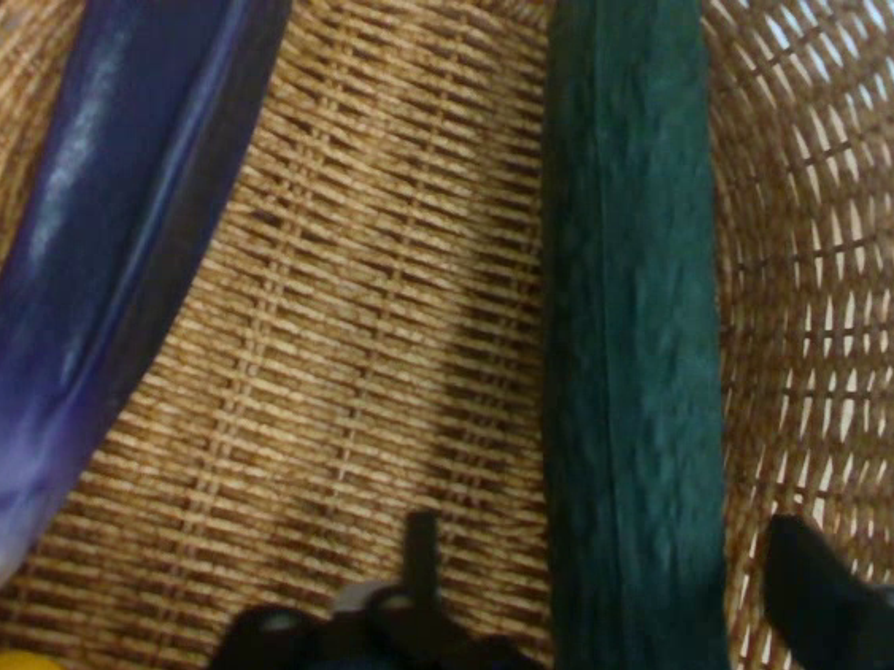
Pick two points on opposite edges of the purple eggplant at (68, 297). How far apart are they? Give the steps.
Real span ≈ 3.7 cm
Edge pixels: (2, 273), (165, 333)
Span in the image = sqrt((165 - 2)^2 + (333 - 273)^2) = 174 px
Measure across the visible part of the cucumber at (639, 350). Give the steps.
Real span ≈ 3.6 cm
Edge pixels: (545, 354), (718, 348)
Span in the image = sqrt((718 - 545)^2 + (354 - 348)^2) = 173 px
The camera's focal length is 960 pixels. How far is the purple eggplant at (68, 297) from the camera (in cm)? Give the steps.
Distance = focal length * real span / span in the image = 960 * 3.7 / 174 = 20.4 cm
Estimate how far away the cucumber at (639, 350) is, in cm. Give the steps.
Distance = focal length * real span / span in the image = 960 * 3.6 / 173 = 20.0 cm
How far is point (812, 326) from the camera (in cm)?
23.0
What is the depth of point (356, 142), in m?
0.24
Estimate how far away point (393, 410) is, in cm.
23.8
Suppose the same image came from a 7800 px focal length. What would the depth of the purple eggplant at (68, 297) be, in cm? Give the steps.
Distance = focal length * real span / span in the image = 7800 * 3.7 / 174 = 165.9 cm
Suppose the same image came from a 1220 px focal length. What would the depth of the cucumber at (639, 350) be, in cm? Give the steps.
Distance = focal length * real span / span in the image = 1220 * 3.6 / 173 = 25.4 cm
